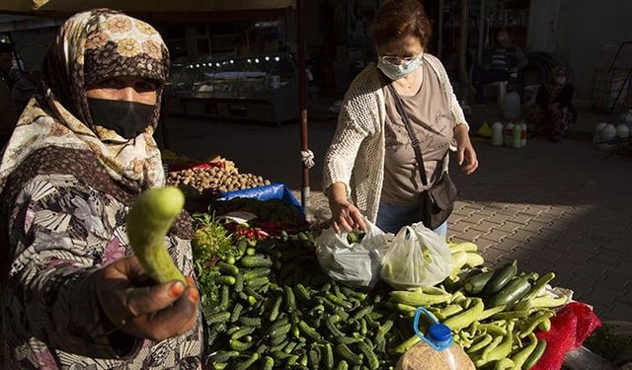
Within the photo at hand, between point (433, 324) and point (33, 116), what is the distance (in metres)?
1.80

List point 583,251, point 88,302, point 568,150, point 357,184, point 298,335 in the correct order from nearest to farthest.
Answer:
1. point 88,302
2. point 298,335
3. point 357,184
4. point 583,251
5. point 568,150

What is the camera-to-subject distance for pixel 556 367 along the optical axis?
2.56m

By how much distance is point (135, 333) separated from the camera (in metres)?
0.93

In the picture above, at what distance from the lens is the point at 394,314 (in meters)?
2.55

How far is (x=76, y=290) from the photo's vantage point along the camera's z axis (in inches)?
39.2

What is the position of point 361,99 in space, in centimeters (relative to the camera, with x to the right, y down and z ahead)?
(25, -47, 272)

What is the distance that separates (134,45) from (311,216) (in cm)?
410

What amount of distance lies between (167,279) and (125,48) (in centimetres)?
81

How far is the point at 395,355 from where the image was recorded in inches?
94.1

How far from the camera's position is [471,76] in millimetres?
12383

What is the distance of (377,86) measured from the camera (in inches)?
107

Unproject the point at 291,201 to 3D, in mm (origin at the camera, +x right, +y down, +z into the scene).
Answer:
(-237, 164, 4863)

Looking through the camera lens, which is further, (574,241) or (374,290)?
(574,241)

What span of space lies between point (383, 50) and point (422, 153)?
0.61 m

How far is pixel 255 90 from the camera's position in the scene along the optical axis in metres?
11.2

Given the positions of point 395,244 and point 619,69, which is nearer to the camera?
point 395,244

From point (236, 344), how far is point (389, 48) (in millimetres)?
1704

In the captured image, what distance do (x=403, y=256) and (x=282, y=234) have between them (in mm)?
863

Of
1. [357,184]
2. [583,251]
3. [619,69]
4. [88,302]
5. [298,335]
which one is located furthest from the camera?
[619,69]

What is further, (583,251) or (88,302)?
(583,251)

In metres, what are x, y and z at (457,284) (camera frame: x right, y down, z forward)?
(0.81, 0.57, 2.85)

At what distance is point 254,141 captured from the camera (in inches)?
398
